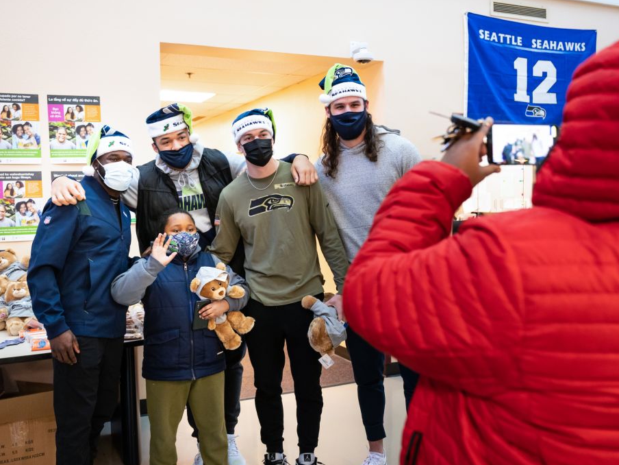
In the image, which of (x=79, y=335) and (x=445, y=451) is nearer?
(x=445, y=451)

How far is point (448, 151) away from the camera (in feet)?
3.15

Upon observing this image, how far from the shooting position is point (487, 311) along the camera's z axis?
782 millimetres

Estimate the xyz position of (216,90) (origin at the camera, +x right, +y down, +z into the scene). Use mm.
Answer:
(-1126, -1701, 7120)

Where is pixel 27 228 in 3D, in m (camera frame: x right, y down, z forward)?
(-1.91, -0.03, 3.95)

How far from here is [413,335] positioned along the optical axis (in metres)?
0.84

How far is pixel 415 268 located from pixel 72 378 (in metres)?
1.93

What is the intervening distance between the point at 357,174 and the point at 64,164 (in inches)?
91.3

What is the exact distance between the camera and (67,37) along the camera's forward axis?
4.01m

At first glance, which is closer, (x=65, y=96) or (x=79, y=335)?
(x=79, y=335)

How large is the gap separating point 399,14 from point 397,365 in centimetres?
295

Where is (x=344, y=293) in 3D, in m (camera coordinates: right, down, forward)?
(0.05, 0.09, 0.90)

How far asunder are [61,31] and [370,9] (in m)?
2.45

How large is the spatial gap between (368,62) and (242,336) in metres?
3.01

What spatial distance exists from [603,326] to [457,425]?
0.89 ft

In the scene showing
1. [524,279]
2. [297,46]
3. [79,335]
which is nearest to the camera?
[524,279]

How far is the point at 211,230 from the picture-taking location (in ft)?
8.85

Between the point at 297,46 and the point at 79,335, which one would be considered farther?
the point at 297,46

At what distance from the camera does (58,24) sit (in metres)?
3.99

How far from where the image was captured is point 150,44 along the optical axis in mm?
4249

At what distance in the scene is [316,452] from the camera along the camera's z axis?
3323 mm

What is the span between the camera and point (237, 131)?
2566 mm

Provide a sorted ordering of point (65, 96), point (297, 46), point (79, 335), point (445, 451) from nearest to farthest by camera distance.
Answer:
1. point (445, 451)
2. point (79, 335)
3. point (65, 96)
4. point (297, 46)
